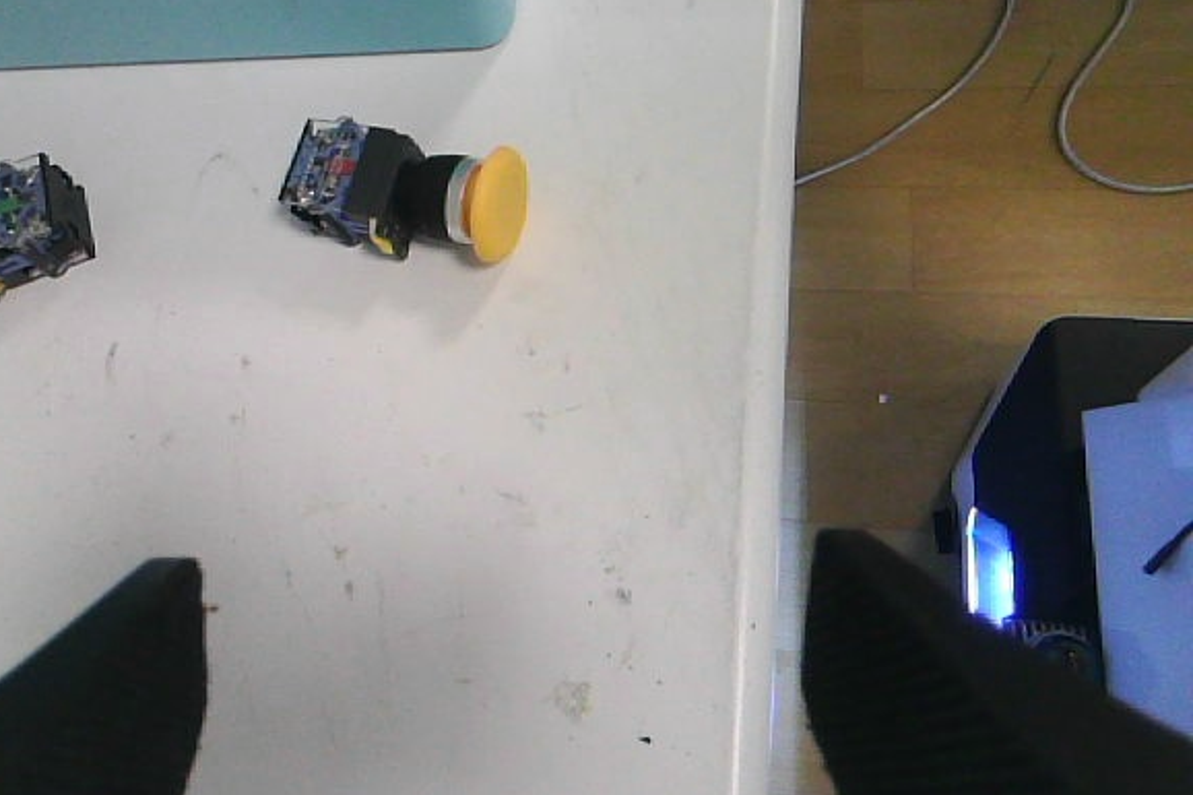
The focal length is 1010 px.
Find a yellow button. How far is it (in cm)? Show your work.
Pixel: (498, 186)
Edges: (496, 149), (496, 261)
Apparent size = 261 - 149 = 112 px
True size ≈ 3.7 cm
Distance = focal length * true size / apparent size = 1010 * 3.7 / 112 = 33.4 cm
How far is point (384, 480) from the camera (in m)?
0.33
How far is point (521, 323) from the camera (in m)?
0.34
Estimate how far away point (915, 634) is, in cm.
8.4
